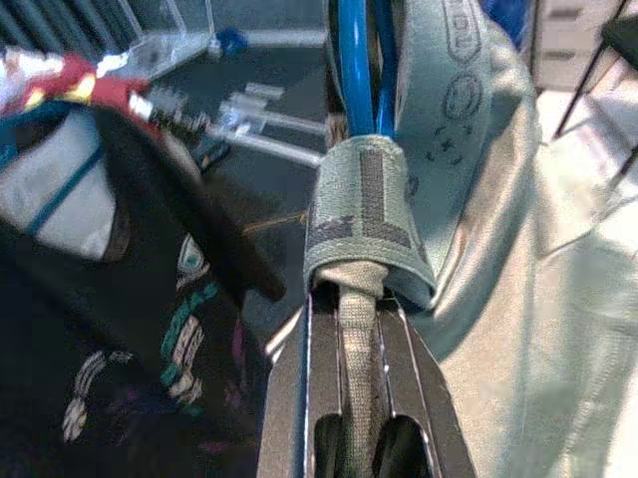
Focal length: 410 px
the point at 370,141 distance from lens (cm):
10.1
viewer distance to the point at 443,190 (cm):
13.4
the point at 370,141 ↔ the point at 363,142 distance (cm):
0.2
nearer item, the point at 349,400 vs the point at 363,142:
point at 349,400
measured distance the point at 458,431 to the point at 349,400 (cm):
1.9
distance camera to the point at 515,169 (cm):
14.1
